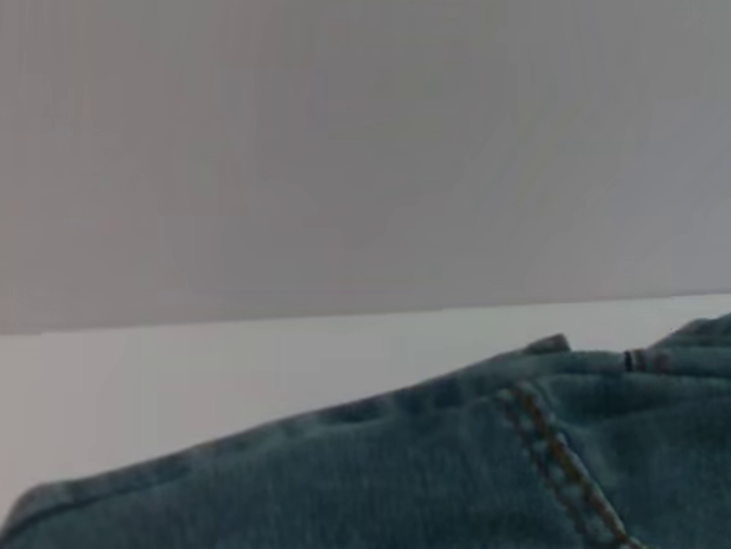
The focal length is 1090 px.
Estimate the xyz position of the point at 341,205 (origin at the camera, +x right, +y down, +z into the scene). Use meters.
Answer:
(-0.009, -0.026, 0.405)

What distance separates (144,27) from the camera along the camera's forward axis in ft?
1.134

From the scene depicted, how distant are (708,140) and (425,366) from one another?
0.599 feet

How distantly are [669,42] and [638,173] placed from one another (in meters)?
0.057

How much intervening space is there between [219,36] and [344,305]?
0.118 meters

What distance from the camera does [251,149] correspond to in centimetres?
37.9

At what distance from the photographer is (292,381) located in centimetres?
36.5

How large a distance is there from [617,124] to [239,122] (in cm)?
16.6

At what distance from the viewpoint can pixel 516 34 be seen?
408mm

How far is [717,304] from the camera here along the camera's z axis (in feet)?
1.712

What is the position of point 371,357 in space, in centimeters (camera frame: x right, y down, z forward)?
(0.2, 3.0, 39.1)

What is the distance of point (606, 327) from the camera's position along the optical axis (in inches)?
18.17

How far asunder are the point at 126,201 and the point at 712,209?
274mm

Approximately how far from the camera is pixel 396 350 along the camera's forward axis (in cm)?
39.9

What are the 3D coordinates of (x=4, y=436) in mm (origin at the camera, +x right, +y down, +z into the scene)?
(-103, 47, 322)

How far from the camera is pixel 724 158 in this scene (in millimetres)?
488

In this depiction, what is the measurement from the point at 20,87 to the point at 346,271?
137 mm

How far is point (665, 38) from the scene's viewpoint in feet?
1.450

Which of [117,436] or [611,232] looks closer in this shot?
[117,436]
